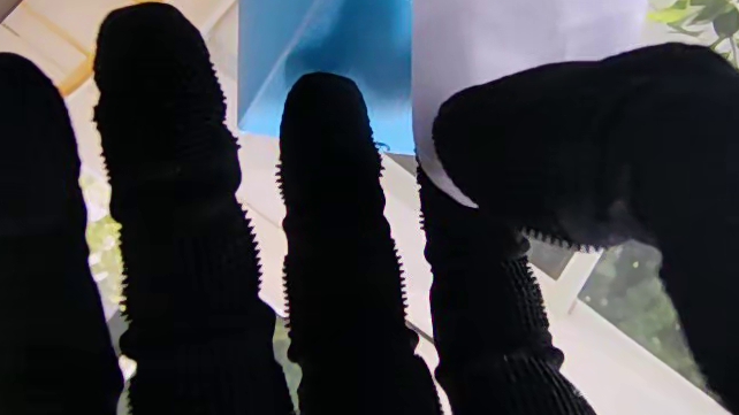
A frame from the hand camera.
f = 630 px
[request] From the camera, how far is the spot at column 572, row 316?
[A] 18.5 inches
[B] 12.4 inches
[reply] [A]
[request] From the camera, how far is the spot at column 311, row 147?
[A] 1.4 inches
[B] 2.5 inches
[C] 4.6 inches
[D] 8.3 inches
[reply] [C]
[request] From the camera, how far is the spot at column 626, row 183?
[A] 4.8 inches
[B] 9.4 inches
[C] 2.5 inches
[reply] [C]
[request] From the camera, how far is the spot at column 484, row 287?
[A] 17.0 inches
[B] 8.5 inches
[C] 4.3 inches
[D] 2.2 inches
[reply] [C]
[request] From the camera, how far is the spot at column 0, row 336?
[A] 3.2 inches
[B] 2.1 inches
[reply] [A]
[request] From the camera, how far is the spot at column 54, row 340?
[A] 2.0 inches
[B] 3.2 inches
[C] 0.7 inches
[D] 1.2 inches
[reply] [B]
